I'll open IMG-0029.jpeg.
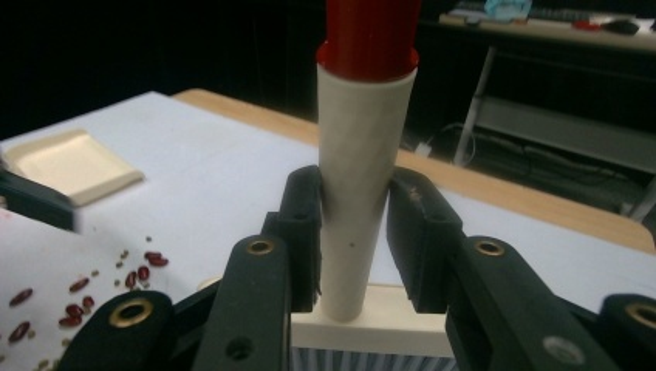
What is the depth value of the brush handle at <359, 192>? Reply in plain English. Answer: Roughly 9.5 cm from the viewpoint.
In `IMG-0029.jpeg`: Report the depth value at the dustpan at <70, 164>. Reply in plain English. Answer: It's about 43.3 cm away.
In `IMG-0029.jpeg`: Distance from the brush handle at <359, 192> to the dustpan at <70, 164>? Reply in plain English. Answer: That's roughly 48.3 cm.
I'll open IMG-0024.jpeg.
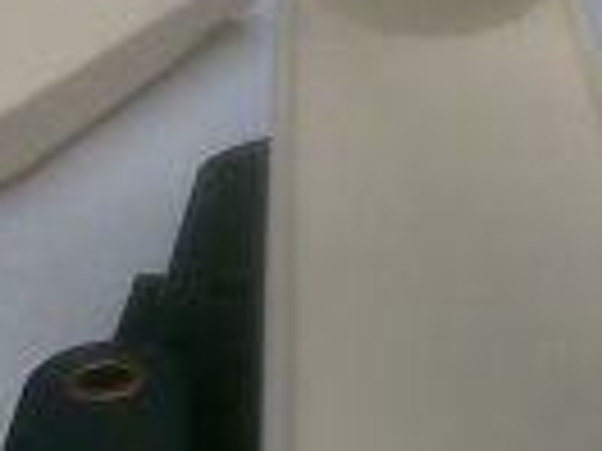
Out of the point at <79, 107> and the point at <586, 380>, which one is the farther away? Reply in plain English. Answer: The point at <79, 107>, it's more distant.
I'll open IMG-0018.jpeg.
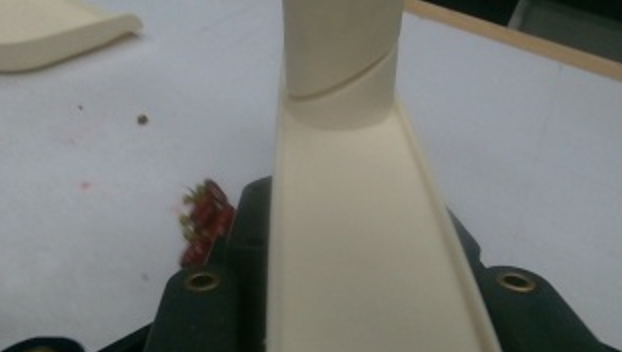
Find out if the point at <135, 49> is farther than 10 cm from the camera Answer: Yes
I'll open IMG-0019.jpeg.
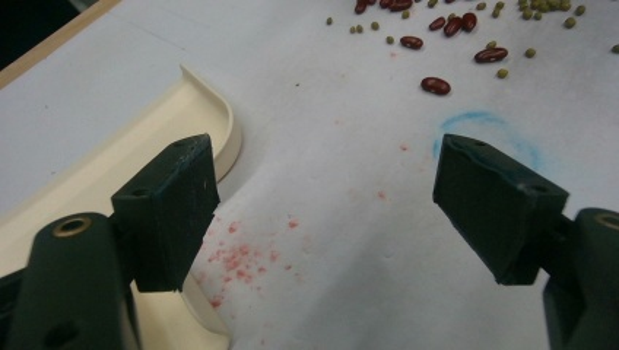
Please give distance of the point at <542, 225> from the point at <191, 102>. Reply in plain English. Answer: roughly 20.9 cm
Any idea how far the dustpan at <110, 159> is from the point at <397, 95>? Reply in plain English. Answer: It's about 19.0 cm.
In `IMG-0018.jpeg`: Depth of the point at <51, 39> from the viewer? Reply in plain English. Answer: The camera is 24.8 cm from the point at <51, 39>.
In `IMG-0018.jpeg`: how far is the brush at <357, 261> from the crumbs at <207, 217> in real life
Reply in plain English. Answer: Around 11.9 cm, point to point.
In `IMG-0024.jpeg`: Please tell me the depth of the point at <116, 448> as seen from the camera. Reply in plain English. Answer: Approximately 6.7 cm.
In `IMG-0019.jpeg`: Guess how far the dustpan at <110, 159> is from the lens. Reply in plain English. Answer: 21.1 cm.
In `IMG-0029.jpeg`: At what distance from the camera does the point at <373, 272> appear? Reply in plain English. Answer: Depth: 30.6 cm.
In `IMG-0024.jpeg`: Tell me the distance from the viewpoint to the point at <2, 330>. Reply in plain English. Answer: Somewhere near 18.0 cm.
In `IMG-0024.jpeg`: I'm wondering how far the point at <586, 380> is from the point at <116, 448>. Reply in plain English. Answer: Estimated: 3.5 cm.
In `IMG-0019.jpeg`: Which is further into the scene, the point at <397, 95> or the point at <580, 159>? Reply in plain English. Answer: I think the point at <397, 95>.
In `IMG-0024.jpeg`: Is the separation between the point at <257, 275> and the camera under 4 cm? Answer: No
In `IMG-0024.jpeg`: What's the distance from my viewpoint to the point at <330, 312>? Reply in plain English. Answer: About 8.2 cm from the camera.
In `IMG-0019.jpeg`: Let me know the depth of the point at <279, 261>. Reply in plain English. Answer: I'd estimate 14.8 cm.
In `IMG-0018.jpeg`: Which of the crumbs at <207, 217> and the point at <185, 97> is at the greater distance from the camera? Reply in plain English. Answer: The point at <185, 97>, I'd say.
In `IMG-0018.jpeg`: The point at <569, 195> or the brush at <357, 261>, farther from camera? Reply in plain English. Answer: The point at <569, 195> is farther.
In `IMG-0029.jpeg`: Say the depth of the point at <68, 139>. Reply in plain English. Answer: Depth: 47.6 cm.
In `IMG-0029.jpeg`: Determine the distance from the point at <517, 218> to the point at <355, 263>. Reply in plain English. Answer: Close to 32.3 cm.
